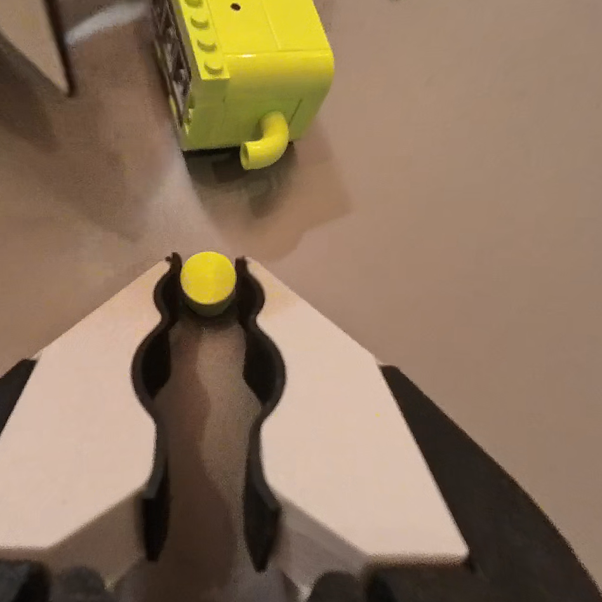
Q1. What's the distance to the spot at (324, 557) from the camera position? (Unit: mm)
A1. about 69 mm

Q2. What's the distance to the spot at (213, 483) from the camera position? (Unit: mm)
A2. about 140 mm

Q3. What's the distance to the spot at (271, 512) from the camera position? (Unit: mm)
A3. about 72 mm

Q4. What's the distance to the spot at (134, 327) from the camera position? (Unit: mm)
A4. about 97 mm

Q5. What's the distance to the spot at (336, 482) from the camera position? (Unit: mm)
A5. about 74 mm

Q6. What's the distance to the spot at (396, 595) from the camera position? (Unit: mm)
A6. about 62 mm

